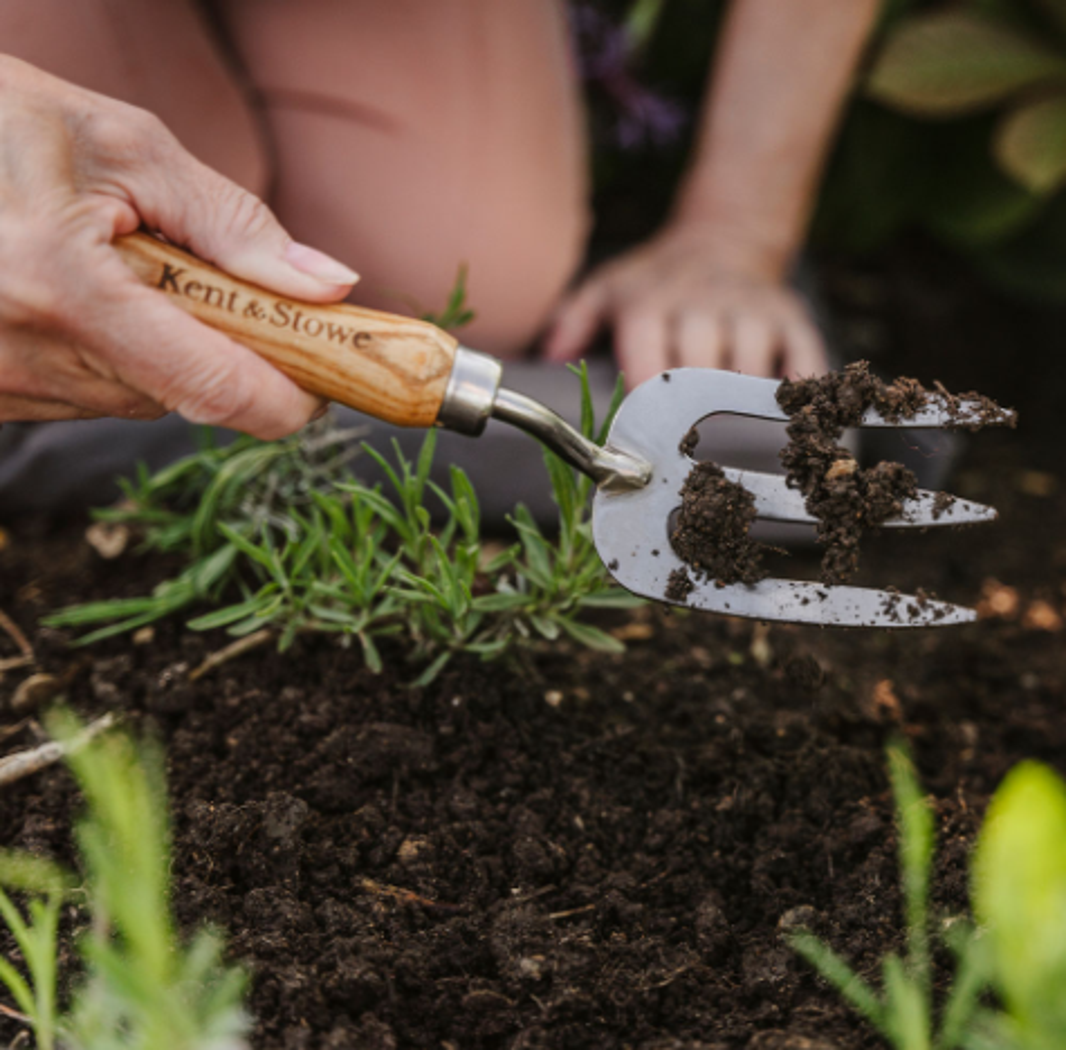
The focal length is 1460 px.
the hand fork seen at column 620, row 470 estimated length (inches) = 10.6
